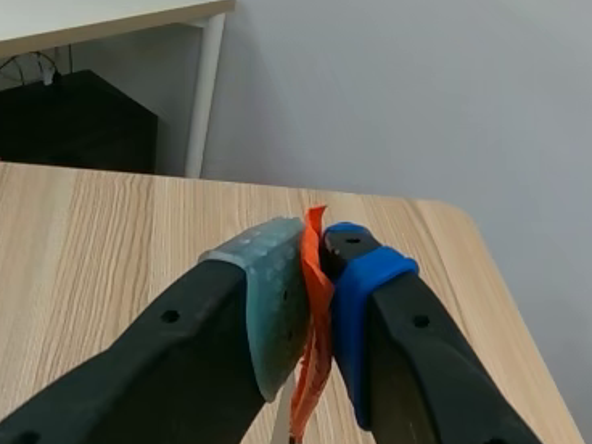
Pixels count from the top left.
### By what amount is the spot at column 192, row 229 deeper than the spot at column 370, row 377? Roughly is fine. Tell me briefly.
Looks like 61 cm.

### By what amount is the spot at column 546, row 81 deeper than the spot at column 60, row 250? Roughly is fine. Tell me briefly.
Looks like 26 cm.

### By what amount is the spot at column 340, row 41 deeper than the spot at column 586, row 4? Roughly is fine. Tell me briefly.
Looks like 32 cm.

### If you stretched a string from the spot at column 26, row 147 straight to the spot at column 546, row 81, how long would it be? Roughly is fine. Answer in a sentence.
My estimate is 95 cm.

